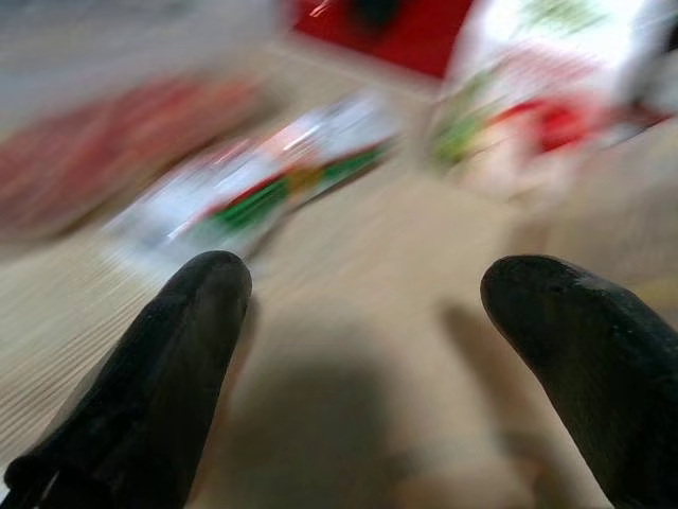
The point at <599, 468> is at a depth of 6.9 centimeters.
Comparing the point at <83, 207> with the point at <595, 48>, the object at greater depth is the point at <595, 48>.
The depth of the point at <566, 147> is 18.8 centimeters.
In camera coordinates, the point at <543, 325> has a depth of 8.3 centimeters.
